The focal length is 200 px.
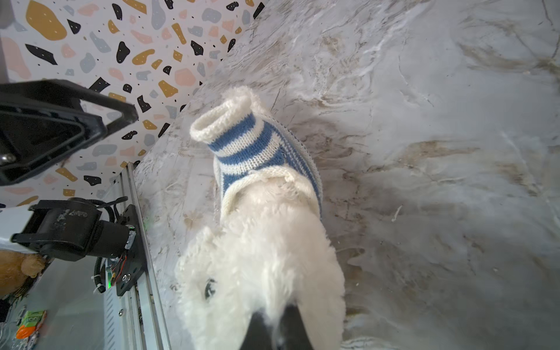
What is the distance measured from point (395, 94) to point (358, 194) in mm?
138

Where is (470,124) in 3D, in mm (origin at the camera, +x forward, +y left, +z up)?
(201, -199, 46)

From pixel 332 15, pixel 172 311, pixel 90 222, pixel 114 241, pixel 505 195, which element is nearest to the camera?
pixel 505 195

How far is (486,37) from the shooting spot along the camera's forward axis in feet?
0.757

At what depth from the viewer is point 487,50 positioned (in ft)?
0.733

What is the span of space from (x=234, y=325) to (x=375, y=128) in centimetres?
24.7

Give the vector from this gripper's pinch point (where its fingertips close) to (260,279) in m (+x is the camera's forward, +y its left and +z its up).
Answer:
(-0.008, 0.006, 0.007)

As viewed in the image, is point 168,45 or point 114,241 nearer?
point 114,241

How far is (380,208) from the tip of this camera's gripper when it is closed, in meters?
0.161

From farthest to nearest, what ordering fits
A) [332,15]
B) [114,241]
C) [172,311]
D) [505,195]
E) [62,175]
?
[62,175] > [332,15] > [114,241] > [172,311] > [505,195]

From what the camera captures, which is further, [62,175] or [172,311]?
[62,175]

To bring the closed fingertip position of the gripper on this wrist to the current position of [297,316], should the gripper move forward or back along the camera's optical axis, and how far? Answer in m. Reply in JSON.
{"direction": "back", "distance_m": 0.025}

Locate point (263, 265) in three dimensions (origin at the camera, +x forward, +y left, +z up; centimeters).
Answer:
(9.0, 0.6, -4.0)

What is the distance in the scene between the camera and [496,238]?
0.158 metres

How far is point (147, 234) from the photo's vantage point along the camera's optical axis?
410 millimetres

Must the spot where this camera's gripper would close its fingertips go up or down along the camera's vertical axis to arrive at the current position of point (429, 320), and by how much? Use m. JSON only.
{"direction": "down", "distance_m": 0.059}

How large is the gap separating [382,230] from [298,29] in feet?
1.472

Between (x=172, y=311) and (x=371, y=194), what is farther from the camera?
(x=172, y=311)

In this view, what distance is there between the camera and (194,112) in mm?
550

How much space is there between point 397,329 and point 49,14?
2.636 feet

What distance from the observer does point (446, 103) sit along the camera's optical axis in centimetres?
22.1

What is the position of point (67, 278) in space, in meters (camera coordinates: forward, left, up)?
(0.508, 0.536, -0.256)

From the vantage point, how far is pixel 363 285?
188mm

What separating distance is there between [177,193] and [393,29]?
0.479 metres

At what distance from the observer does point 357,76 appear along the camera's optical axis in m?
0.304

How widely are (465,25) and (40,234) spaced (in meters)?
0.657

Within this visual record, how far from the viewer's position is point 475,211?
0.171 meters
